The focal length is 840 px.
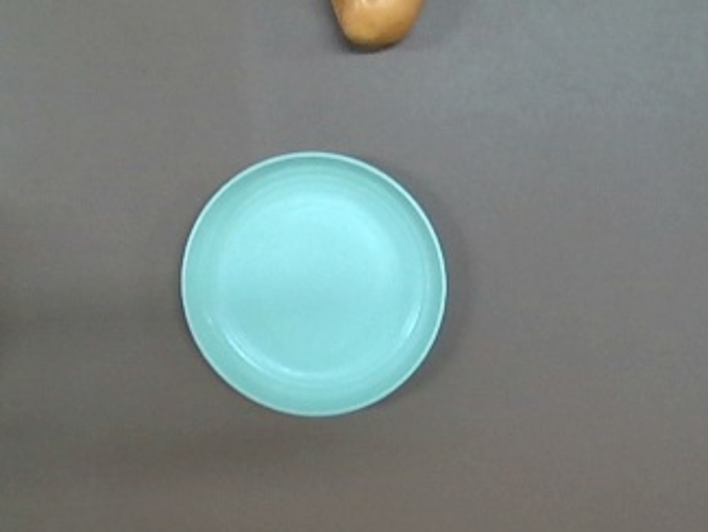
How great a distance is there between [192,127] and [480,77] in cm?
21.5

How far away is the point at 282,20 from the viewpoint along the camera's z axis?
63.0cm

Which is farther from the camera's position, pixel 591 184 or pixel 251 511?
pixel 251 511

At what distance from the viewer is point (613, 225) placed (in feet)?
2.085

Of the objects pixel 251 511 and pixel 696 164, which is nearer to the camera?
pixel 696 164

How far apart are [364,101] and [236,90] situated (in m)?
0.095

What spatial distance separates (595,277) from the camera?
641 millimetres

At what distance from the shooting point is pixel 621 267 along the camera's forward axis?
25.16 inches

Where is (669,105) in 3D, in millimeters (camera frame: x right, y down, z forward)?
(231, -116, 622)

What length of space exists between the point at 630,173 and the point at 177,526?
18.05 inches

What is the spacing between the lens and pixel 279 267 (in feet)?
2.112

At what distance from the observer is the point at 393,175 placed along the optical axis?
2.097ft

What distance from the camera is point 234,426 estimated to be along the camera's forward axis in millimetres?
672

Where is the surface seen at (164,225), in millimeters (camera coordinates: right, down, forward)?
(-144, -29, 654)

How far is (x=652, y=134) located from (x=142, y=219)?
387 millimetres

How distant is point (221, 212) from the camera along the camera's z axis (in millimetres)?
632

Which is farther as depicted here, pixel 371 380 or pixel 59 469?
pixel 59 469

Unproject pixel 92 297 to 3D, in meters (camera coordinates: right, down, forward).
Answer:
(-0.204, 0.026, 0.665)

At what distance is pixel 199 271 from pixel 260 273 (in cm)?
4.5

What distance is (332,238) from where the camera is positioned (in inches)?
25.15

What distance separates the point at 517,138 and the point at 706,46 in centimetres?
14.8
